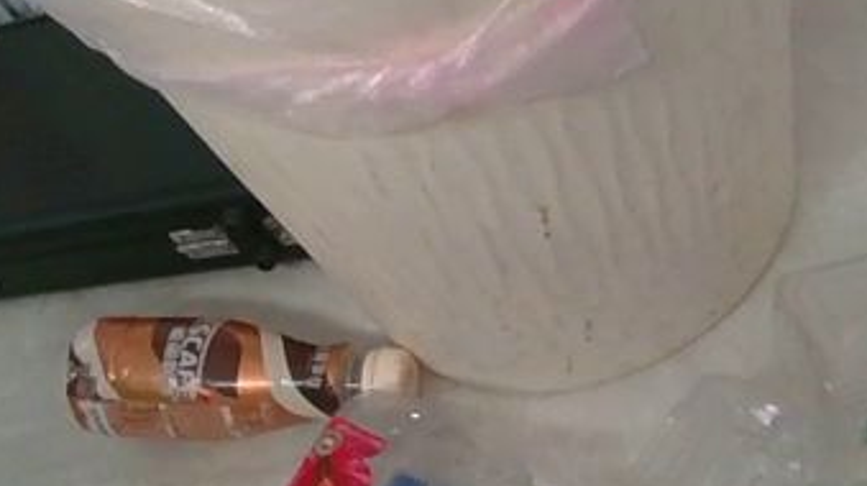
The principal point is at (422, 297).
1. In mm, what is the displacement from the camera's optical center to the bottle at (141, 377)? Use the axes x right, y down, z forward.
[-128, 36, 460]
